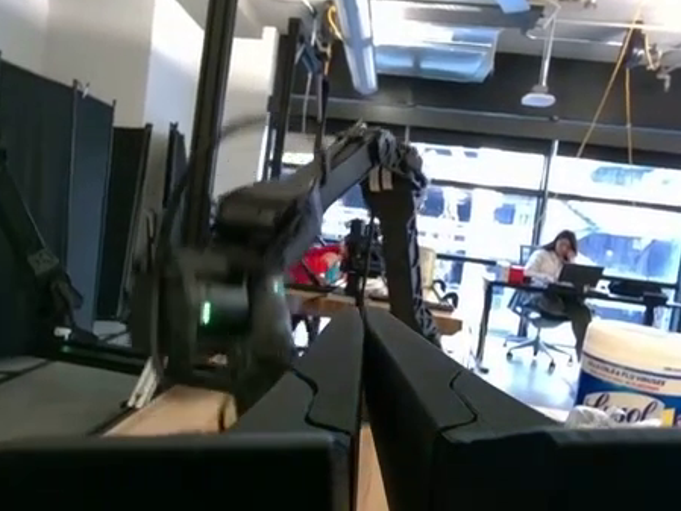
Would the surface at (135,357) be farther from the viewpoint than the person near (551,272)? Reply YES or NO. NO.
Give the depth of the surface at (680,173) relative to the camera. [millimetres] Roughly 4129 mm.
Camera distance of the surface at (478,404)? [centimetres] Roughly 6.6 cm.
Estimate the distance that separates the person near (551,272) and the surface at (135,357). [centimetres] Roughly 344.8 cm.
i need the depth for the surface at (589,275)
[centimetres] Roughly 364.9 cm.
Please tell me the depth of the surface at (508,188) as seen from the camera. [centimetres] Roughly 438.4 cm.
